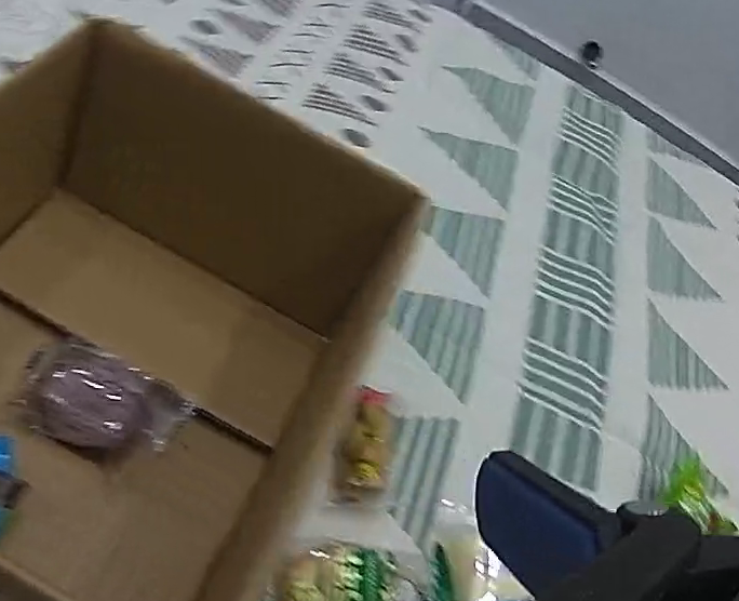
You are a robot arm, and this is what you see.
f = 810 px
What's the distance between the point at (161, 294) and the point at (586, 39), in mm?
Close to 1419 millimeters.
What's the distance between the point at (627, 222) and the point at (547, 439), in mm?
Close to 211 millimeters.
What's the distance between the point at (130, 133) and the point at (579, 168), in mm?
Close to 345 millimeters.
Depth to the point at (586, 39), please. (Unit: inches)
60.4 inches, roughly.
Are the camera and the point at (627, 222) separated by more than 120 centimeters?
no
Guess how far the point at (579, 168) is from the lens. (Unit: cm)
About 55.1 centimeters from the camera.
